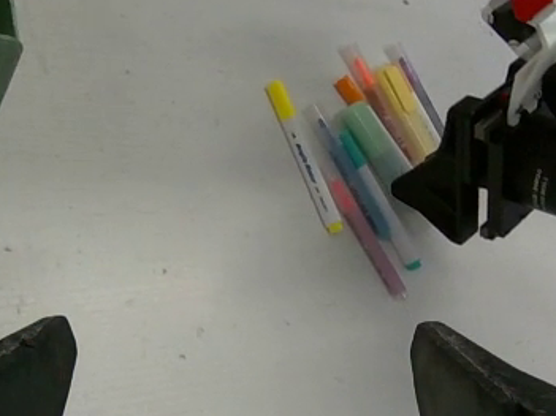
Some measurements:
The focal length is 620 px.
How far into the scene is the spot at <56, 130>, counting from the camera? Answer: 39 centimetres
how far the spot at <56, 130> from the spot at <99, 103> Answer: 4 centimetres
Need depth of the spot at <555, 399> from the camera. Answer: 9 centimetres
What's the z-distance of the spot at <498, 252> from the camera? Answer: 56 centimetres
Tell me which of the spot at <99, 103> and the spot at <426, 372> sits nearer to the lens. Answer: the spot at <426, 372>
Camera-to-spot at <232, 86> range? Answer: 47 centimetres
Work out how far the spot at <498, 252> is from the spot at <555, 399>. Answer: 49 centimetres
Find the distance between the spot at <517, 95> and the spot at <426, 372>. Answer: 27 centimetres
